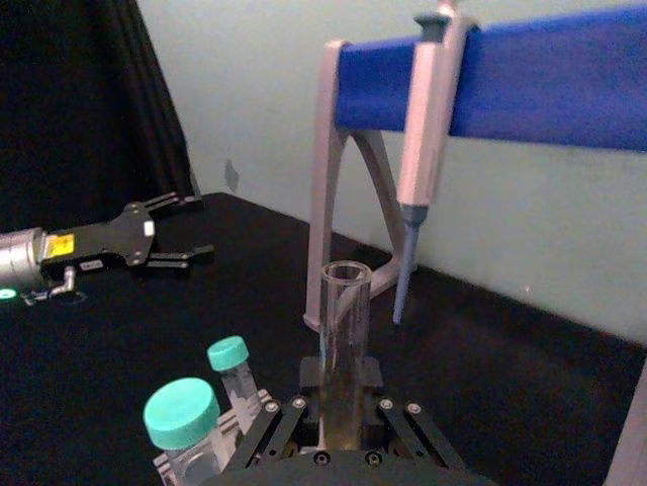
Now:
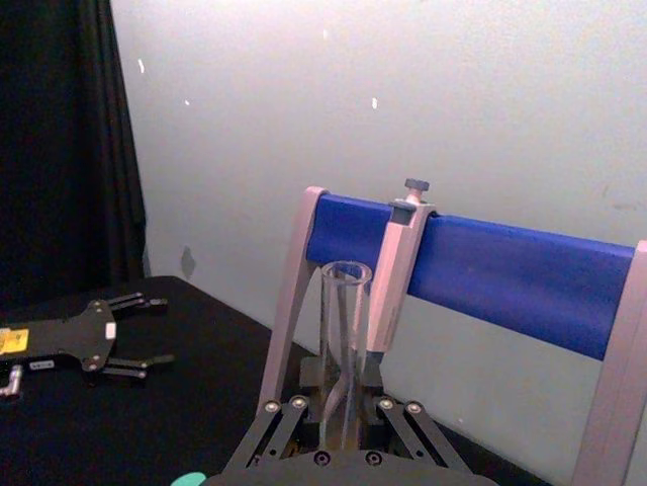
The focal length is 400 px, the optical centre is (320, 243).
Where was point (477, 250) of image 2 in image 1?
[534, 57]
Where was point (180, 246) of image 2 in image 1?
[221, 160]
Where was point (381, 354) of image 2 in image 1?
[425, 209]
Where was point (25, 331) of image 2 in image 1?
[71, 236]
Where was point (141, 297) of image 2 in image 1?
[175, 196]
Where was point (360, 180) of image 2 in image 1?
[391, 35]
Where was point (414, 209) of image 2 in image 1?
[448, 20]
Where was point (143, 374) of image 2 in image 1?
[184, 264]
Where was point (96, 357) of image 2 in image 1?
[138, 253]
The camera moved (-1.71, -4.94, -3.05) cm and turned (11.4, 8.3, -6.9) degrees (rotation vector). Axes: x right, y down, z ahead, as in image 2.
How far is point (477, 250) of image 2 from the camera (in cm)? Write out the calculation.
Match in image 1: (534, 57)
Lens distortion: small
Corrected for the turn = (534, 57) rotated by (-11.4, -8.3, 6.9) degrees = (468, 175)
Shift in y = 175 - 250 = -75 px
Pixels from centre = 175 - 243 = -68 px
Depth = (focal length * move down - pixels from centre * move ahead) / shift = (400 * (-4.94) - (-68) * (-3.05)) / (-75) = (-1976 - 207.4) / (-75) = -2183.4 / (-75) = 29.1 cm
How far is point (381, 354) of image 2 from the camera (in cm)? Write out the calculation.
Match in image 1: (425, 209)
Lens distortion: small
Corrected for the turn = (425, 209) rotated by (-11.4, -8.3, 6.9) degrees = (364, 298)
Shift in y = 298 - 354 = -56 px
Pixels from centre = 298 - 243 = 55 px
Depth = (focal length * move down - pixels from centre * move ahead) / shift = (400 * (-4.94) - 55 * (-3.05)) / (-56) = (-1976 - (-167.75)) / (-56) = -1808.25 / (-56) = 32.3 cm
